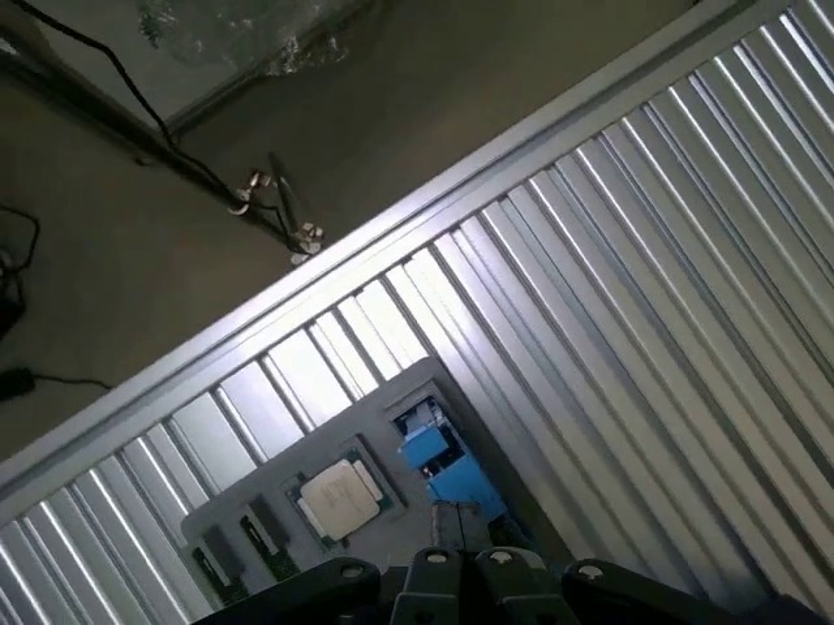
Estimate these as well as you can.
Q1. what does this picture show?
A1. A gripper's view of a grey tray holding a CPU and other computer parts on a ribbed metal surface, with cables off to the side.

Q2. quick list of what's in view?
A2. CPU, grey tray, blue part, green boards, ribbed metal table, cables, gripper

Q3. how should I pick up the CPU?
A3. Grip it gently by its edges and avoid touching the contacts underneath.

Q4. open gripper how much for the CPU chip @ [340, 498] (mm)?
A4. 48 millimetres

